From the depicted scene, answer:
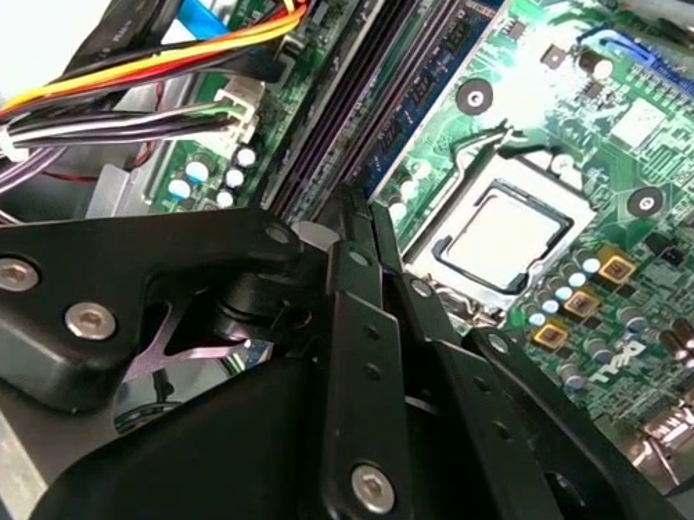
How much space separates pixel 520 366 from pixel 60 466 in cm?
9.2

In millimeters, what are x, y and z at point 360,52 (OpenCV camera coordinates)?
(4, -62, 165)

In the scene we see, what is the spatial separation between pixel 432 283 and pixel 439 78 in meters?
0.078

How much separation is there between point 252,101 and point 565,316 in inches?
5.93

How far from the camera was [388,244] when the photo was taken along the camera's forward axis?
15.3cm

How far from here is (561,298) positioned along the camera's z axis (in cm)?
21.6

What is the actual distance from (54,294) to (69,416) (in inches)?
0.67

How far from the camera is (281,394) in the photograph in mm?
83

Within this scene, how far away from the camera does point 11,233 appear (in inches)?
3.16

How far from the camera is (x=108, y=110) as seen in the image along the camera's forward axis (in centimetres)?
13.4

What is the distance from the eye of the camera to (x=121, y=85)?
0.411 ft

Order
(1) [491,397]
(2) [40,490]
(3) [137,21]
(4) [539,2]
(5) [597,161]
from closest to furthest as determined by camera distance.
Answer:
(2) [40,490] → (1) [491,397] → (3) [137,21] → (4) [539,2] → (5) [597,161]

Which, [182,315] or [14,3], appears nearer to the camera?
[182,315]

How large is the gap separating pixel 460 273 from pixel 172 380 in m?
0.149

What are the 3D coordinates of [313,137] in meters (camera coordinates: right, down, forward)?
(-0.011, -0.040, 0.182)

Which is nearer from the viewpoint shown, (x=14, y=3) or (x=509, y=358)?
(x=509, y=358)

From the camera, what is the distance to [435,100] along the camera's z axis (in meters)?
0.179

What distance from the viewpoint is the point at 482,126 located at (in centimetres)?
18.6

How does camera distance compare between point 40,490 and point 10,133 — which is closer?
point 40,490

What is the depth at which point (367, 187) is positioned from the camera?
0.639 ft

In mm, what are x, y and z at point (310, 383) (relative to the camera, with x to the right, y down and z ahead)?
(-6, 20, 88)

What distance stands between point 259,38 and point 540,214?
0.383 feet

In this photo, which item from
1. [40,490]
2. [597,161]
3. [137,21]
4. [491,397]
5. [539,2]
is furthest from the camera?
[597,161]
